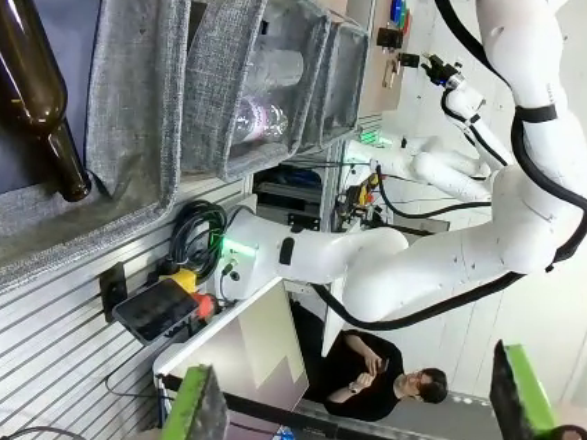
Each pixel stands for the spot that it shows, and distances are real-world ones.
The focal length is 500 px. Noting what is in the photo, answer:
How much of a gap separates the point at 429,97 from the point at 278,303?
2.602 m

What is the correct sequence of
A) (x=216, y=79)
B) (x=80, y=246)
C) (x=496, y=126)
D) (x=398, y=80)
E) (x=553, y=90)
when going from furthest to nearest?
(x=496, y=126) > (x=398, y=80) > (x=553, y=90) > (x=216, y=79) > (x=80, y=246)

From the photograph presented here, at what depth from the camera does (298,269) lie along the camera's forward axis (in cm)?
104.0

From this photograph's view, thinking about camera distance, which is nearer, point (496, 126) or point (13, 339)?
point (13, 339)

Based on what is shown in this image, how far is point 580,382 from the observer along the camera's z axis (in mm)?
3578

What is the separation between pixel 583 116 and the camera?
10.382 feet

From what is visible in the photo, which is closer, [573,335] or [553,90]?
[553,90]

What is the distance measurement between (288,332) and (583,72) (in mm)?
3043

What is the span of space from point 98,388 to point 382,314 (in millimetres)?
561

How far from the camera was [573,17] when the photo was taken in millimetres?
2982

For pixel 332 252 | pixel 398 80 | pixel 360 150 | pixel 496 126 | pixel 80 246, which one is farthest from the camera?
pixel 496 126

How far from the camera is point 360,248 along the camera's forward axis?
1031 mm

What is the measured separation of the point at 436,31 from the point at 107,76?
3.367m

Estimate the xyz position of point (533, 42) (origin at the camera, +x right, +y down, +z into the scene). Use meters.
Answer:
(0.275, -0.210, 0.511)

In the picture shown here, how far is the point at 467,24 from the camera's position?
3291 millimetres

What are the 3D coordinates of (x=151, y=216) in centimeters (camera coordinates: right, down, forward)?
(-11.9, -0.3, 40.8)

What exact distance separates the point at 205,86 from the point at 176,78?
0.066 metres

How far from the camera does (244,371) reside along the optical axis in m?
1.108

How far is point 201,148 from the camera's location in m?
0.494

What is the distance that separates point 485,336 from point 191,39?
3968 mm

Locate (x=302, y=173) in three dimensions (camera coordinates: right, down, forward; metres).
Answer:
(0.040, -0.212, 2.281)

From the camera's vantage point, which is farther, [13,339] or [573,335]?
[573,335]

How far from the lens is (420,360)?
4112mm
